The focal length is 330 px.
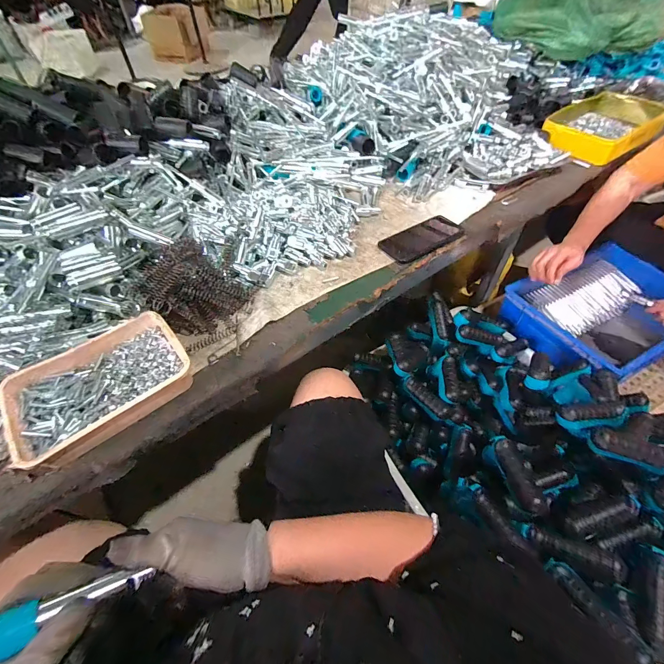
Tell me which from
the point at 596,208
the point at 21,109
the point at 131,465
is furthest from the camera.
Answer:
the point at 596,208

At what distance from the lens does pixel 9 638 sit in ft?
0.816

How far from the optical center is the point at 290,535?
1.107ft

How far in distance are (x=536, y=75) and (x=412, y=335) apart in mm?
1012

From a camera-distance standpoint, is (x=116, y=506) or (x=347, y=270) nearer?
(x=347, y=270)

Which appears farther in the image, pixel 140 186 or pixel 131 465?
pixel 140 186

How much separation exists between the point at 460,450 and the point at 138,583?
0.552m

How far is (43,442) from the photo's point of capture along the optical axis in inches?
15.40

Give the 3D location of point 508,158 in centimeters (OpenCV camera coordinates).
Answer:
(40.8, -40.1, 75.8)

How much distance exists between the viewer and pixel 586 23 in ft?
3.399

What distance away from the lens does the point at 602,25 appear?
1038 millimetres

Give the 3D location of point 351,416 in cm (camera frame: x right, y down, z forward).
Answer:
(3.4, 14.2, 55.8)

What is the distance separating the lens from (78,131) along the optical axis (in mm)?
585

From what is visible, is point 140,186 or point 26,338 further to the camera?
point 140,186

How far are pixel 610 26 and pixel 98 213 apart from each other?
1.569 m

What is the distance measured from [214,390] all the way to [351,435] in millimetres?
238

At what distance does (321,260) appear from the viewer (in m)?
0.594

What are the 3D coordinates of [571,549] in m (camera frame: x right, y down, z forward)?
(0.316, 0.286, 0.433)

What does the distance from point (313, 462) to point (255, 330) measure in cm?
23.8

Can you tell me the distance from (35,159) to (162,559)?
0.688 meters

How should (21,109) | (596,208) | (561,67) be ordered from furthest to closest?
(561,67) → (596,208) → (21,109)

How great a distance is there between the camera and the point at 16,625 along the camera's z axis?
25.3 cm

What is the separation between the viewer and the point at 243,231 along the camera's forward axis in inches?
22.68
